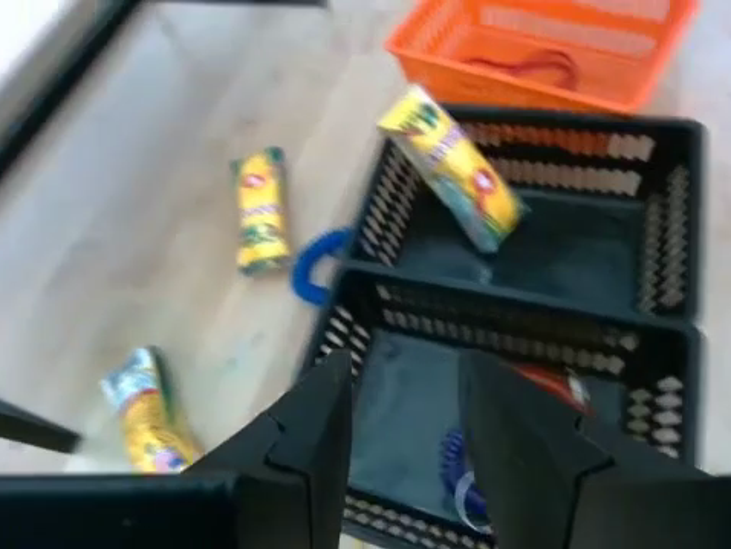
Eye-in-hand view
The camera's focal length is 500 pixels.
Input: Which is closer to the gripper's fingertips, the black basket near 601,251 or the purple coil?
Output: The purple coil.
